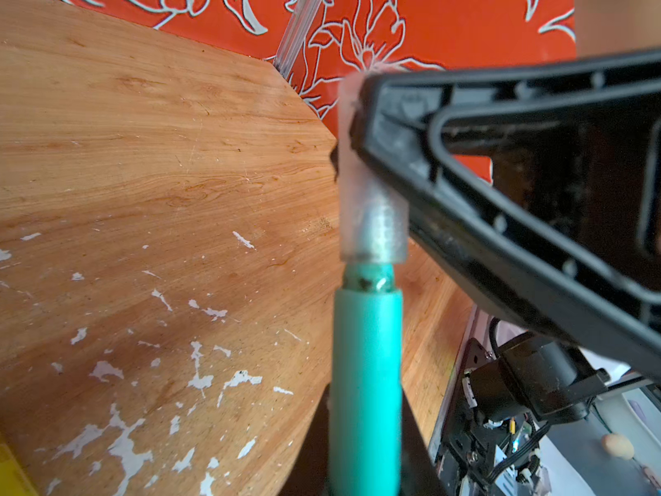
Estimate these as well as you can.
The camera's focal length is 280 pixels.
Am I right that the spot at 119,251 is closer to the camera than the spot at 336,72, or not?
Yes
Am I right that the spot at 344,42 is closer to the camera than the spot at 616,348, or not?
No
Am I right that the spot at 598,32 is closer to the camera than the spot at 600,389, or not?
Yes
